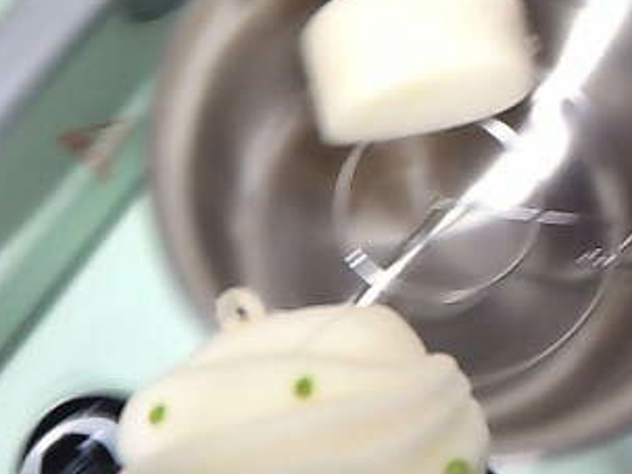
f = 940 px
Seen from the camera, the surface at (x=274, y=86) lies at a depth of 26.5 centimeters.
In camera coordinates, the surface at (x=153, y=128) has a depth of 22.8 centimeters.
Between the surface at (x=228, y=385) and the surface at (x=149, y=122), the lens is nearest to the surface at (x=228, y=385).
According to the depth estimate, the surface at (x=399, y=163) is 28.2 centimeters from the camera.
